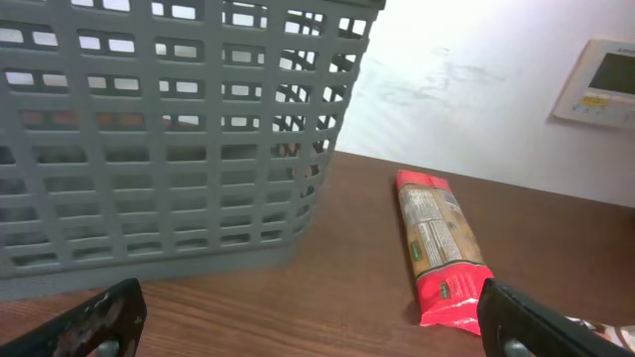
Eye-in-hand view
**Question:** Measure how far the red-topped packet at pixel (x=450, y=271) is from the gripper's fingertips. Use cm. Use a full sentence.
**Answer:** From the fingertips, the distance to the red-topped packet at pixel (x=450, y=271) comes to 26.7 cm.

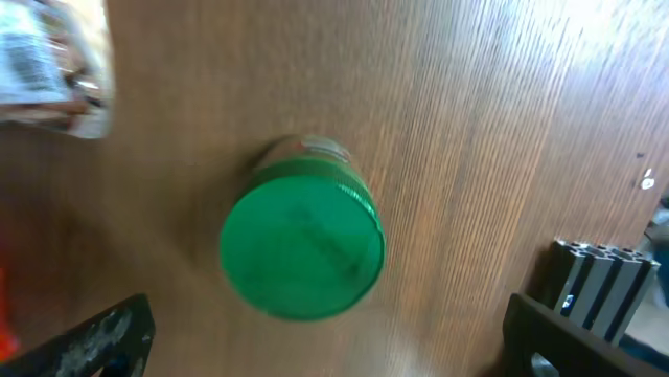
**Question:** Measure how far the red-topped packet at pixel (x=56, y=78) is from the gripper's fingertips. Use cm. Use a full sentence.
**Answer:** From the fingertips, the distance to the red-topped packet at pixel (x=56, y=78) comes to 15.7 cm.

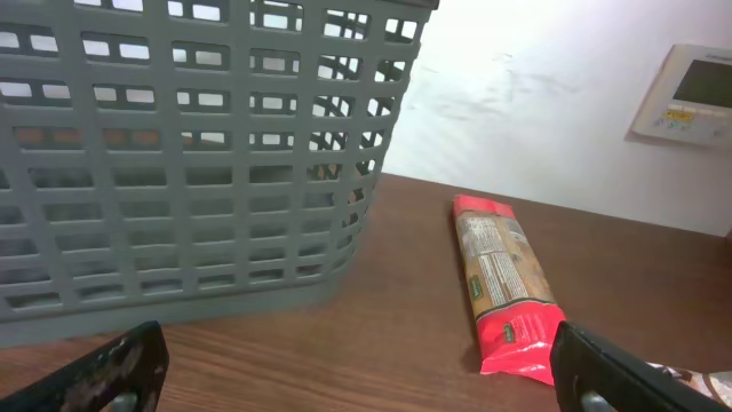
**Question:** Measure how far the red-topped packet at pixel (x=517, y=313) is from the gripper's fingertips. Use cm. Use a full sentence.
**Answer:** From the fingertips, the distance to the red-topped packet at pixel (x=517, y=313) comes to 26.5 cm.

